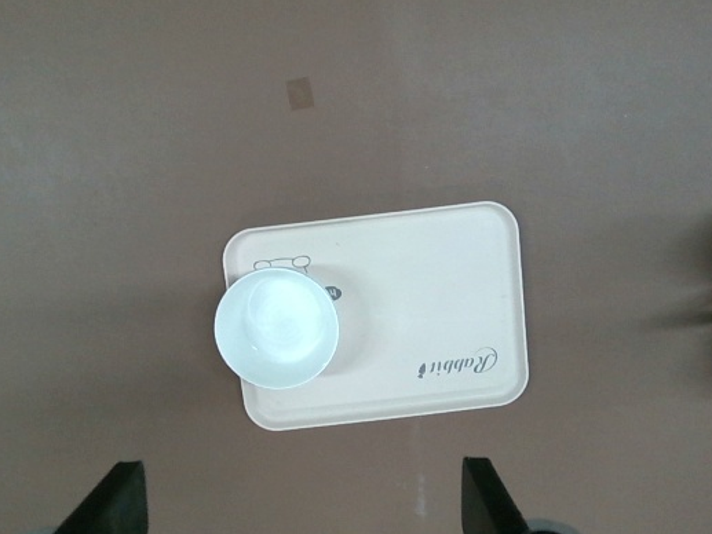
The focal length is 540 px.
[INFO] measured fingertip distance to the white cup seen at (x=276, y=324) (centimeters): 39
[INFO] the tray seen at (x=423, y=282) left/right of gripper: right
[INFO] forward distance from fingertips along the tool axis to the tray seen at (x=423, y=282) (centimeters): 40
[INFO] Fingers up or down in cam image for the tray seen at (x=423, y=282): up
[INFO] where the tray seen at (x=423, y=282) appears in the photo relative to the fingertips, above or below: above
